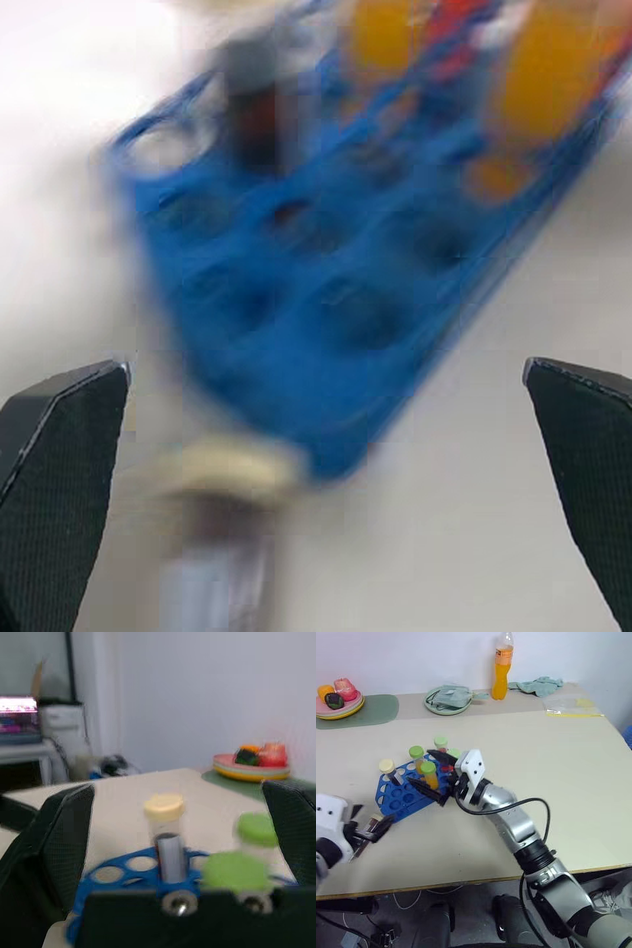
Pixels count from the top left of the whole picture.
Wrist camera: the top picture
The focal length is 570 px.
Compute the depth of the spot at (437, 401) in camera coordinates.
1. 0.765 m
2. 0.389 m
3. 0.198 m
3. 0.198 m
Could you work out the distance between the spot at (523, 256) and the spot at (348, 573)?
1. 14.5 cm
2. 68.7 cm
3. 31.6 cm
1. 14.5 cm
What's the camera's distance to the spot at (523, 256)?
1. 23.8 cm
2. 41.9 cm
1. 23.8 cm
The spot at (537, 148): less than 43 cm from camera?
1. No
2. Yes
2. Yes
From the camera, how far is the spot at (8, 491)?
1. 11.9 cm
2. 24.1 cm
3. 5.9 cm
3. 5.9 cm
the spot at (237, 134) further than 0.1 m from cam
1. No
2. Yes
2. Yes
